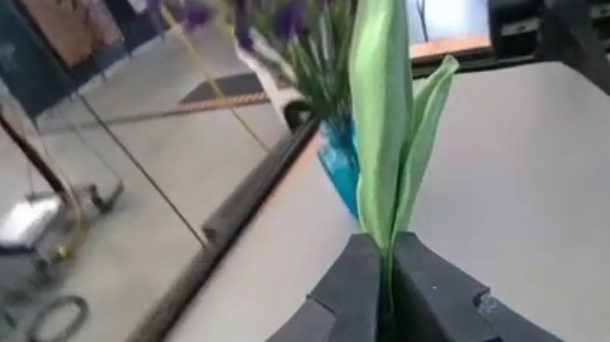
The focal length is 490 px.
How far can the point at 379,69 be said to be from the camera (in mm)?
106

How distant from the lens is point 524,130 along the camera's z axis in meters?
0.594

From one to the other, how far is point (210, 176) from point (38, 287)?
101.7 cm

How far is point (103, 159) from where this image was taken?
3.581m

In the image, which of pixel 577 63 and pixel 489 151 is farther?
pixel 489 151

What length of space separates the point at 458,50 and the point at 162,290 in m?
1.675

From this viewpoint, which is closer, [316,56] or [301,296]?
[316,56]

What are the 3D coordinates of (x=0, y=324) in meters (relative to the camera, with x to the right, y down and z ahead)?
(-1.428, 0.726, 2.333)

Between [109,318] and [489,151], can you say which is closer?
[489,151]

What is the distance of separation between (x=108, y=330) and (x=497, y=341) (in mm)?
2183

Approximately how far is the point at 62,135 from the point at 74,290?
2406 millimetres

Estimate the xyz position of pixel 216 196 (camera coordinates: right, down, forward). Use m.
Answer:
(-0.459, 0.134, 2.557)

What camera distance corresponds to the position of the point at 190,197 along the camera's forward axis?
2638 millimetres

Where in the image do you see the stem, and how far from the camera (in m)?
[380,159], 0.104 m

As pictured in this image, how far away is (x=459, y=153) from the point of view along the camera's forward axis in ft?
1.995

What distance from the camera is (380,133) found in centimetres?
10.5

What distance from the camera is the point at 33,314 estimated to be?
229.6cm

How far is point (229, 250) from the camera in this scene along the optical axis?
628 mm
